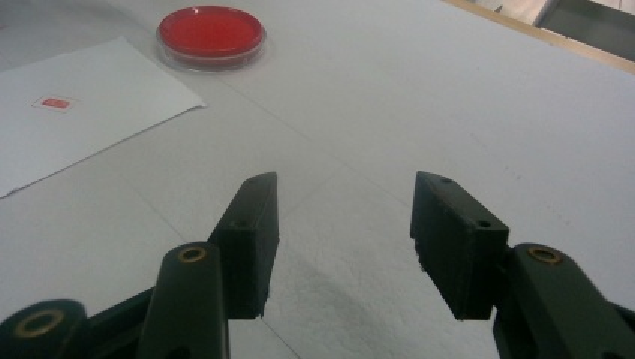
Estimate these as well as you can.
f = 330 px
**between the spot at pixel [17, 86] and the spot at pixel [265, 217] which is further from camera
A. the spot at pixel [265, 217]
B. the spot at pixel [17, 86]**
B

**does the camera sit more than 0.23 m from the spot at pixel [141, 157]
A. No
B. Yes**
A

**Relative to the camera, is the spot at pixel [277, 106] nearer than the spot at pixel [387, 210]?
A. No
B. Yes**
A

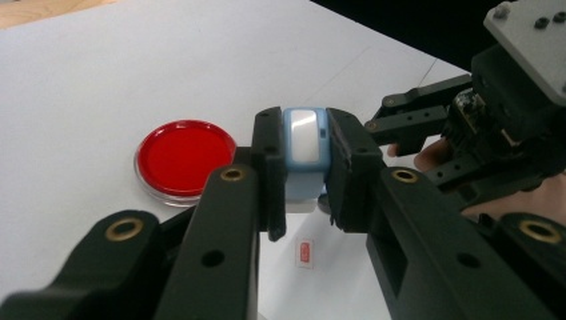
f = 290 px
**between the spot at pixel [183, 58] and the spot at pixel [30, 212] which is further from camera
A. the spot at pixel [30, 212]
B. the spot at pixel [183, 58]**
B

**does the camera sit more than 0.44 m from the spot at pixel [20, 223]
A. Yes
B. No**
B

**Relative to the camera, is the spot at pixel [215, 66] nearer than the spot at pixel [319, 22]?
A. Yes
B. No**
A

